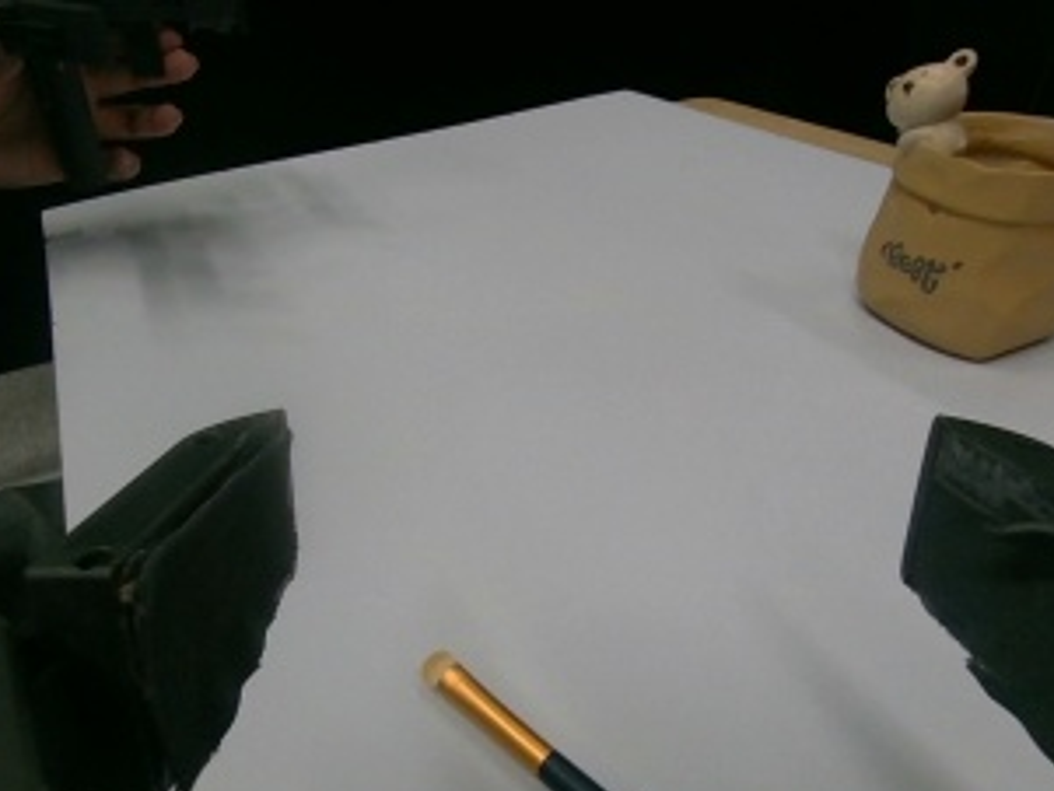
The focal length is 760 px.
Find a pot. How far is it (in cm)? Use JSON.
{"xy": [992, 225], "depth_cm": 27.5}
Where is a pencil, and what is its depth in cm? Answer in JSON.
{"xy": [527, 743], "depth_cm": 17.5}
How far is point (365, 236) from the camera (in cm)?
46.1
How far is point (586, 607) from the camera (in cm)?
21.8
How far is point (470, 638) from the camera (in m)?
0.21
